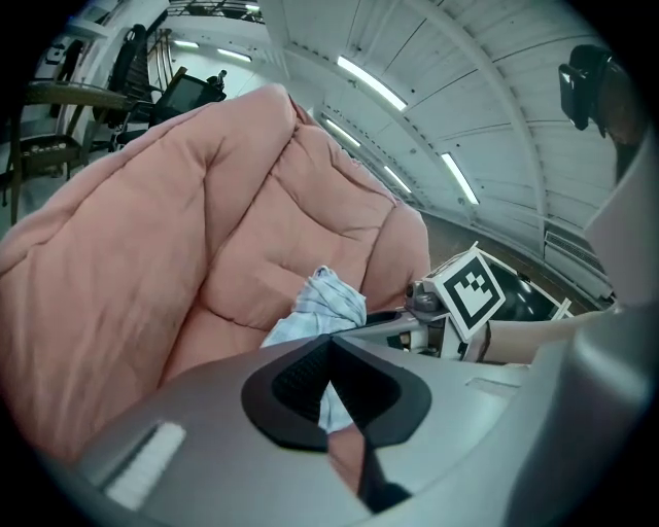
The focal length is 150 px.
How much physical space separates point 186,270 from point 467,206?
196.25 inches

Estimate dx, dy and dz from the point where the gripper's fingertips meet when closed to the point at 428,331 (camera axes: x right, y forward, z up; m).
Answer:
(0.097, 0.030, -0.022)

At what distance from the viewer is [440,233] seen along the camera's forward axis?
159.35 inches

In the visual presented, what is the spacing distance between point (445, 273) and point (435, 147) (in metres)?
3.937

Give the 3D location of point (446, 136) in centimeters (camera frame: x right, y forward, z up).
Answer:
(210.1, 194.0, 224.5)

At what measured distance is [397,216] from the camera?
0.481 metres

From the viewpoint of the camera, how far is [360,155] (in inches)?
173.37

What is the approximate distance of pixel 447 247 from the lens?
368.9 cm

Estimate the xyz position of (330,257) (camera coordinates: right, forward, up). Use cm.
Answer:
(0.2, 39.9, 0.8)

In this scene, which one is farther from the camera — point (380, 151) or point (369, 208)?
point (380, 151)

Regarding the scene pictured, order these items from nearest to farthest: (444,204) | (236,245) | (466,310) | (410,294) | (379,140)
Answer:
(466,310), (410,294), (236,245), (379,140), (444,204)

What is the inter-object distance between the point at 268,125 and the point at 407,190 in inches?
216.82

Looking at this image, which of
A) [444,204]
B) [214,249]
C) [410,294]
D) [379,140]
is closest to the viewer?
[410,294]

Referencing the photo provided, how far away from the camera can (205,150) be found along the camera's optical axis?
0.151m

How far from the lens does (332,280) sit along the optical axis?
0.185 meters

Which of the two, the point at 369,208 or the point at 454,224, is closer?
the point at 369,208

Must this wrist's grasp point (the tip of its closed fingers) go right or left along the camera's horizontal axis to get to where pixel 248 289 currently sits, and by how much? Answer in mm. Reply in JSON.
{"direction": "left", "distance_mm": 163}

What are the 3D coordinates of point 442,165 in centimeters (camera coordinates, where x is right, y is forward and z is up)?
(246.2, 263.6, 209.7)

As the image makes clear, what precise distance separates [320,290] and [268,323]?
20.7cm

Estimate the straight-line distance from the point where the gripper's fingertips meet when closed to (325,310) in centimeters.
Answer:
5.1

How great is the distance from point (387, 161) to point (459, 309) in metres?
5.301

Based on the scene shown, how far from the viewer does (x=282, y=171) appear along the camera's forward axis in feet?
1.036

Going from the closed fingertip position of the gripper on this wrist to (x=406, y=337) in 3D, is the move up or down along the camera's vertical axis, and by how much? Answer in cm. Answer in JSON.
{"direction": "down", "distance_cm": 2.5}

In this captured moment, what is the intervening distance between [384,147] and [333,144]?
15.720ft

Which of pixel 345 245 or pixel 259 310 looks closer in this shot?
pixel 259 310

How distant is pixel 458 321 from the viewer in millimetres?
110

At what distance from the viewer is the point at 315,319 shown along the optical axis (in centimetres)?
15.4
